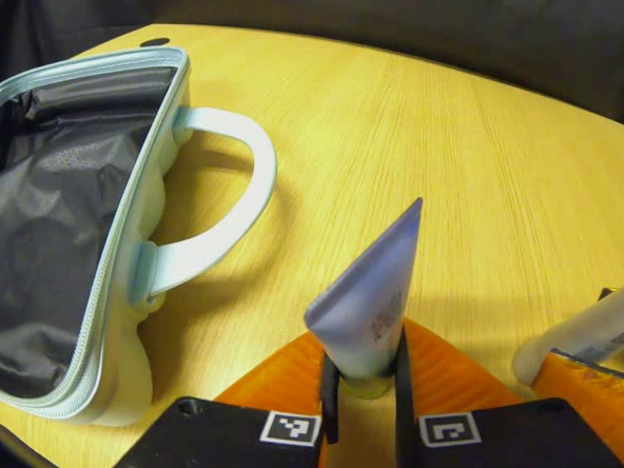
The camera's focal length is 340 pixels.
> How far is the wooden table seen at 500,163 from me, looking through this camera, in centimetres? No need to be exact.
Maybe 29 cm.
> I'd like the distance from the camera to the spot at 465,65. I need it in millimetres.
446 mm, roughly.
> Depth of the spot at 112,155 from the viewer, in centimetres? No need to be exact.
24 cm from the camera.
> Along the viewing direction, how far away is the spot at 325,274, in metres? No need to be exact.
I'd say 0.21 m.
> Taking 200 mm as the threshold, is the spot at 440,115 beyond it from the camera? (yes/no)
yes
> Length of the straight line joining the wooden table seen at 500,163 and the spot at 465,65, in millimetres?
Estimated: 288 mm.
